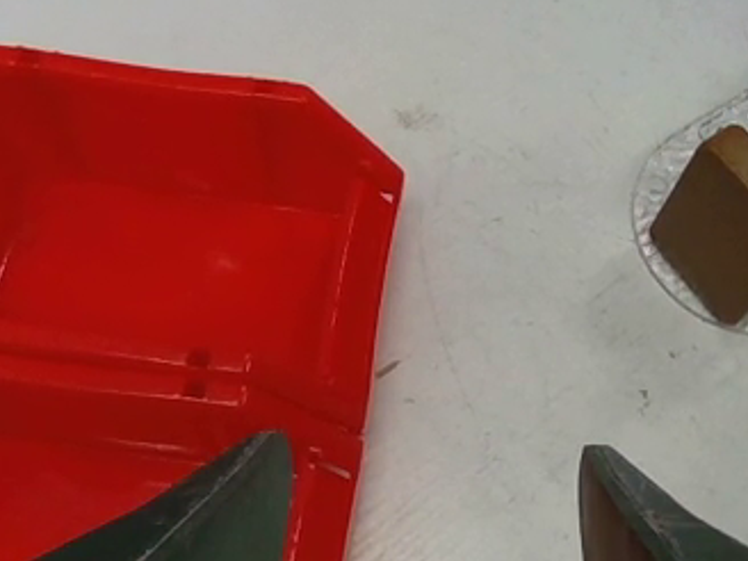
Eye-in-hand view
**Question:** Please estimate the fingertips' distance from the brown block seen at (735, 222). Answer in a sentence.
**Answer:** It measures 247 mm.

